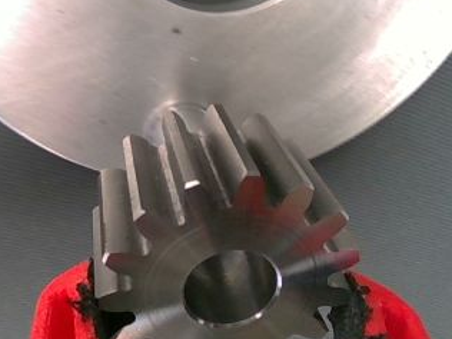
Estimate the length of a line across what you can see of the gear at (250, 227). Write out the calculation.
True size ≈ 3.9 cm
Endpoints: (95, 283), (334, 198)
Apparent size = √((334 − 95)² + (283 − 198)²) = 254 px
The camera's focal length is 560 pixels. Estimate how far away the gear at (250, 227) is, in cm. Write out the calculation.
Depth = focal length × true size / apparent size = 560 × 3.9 / 254 = 8.6 cm
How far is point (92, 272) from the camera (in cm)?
9.1
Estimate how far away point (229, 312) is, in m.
0.092
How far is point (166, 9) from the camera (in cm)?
11.5
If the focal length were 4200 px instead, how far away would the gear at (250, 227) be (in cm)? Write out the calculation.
Depth = focal length × true size / apparent size = 4200 × 3.9 / 254 = 64.5 cm
